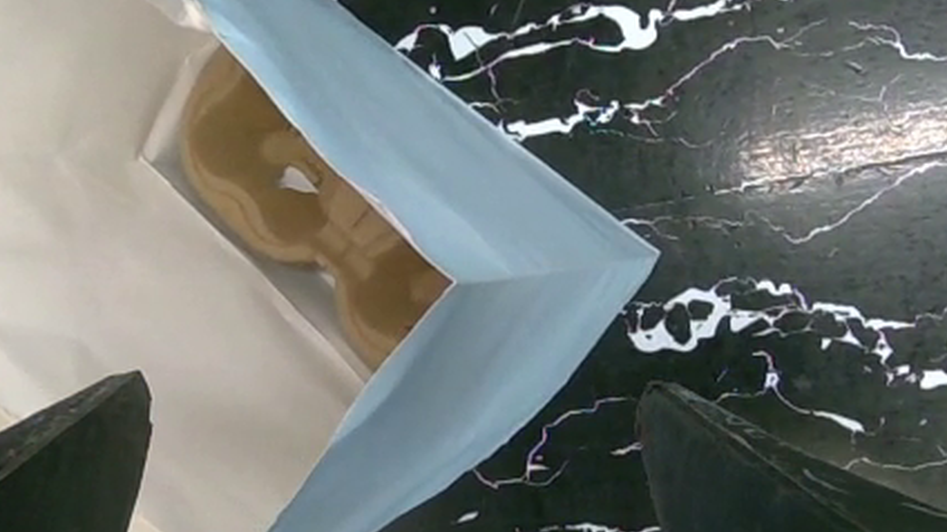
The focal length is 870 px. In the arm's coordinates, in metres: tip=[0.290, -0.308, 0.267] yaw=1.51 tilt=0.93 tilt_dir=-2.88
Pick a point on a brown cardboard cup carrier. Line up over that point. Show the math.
Brown cardboard cup carrier: pixel (291, 195)
Where the gripper would land: (391, 405)
Error right in the picture ≈ -0.155 m
Error up in the picture ≈ 0.065 m
Picture right, in the arm's axes = (cos(yaw), sin(yaw)) = (cos(1.51), sin(1.51)) = (0.061, 0.998)
Picture up, in the arm's axes = (-sin(yaw), cos(yaw)) = (-0.998, 0.061)
Move = error right × picture right + error up × picture up = -0.155 × (0.061, 0.998) + 0.065 × (-0.998, 0.061) = (-0.074, -0.151) m
New position = tip + move = (0.290, -0.308) + (-0.074, -0.151) = (0.216, -0.459) m
Distance to move = √((-0.074)² + (-0.151)²) = 0.168 m
Already lined up (within 0.02 m)? 0.168 ≥ 0.02, so no
